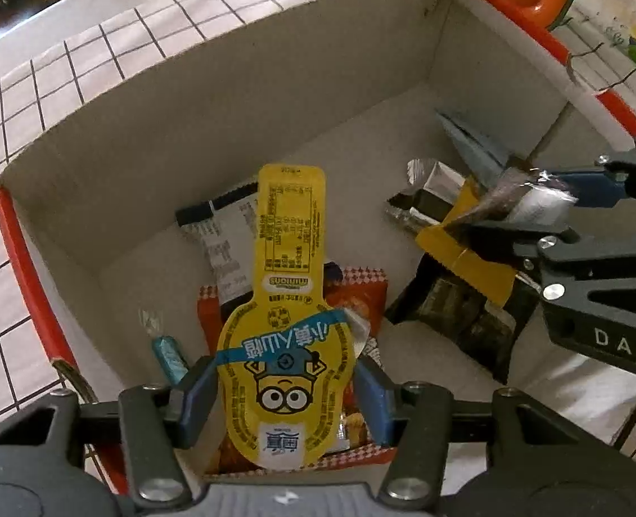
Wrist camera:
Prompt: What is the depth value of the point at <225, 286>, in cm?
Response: 20.7 cm

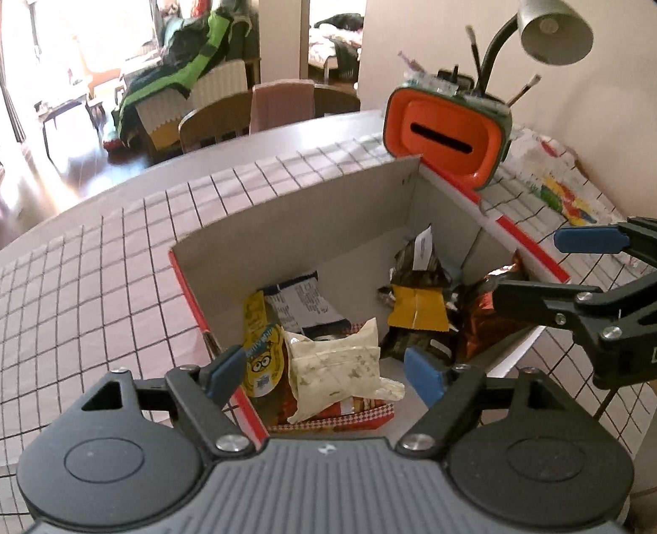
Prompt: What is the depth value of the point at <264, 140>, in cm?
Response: 55.0 cm

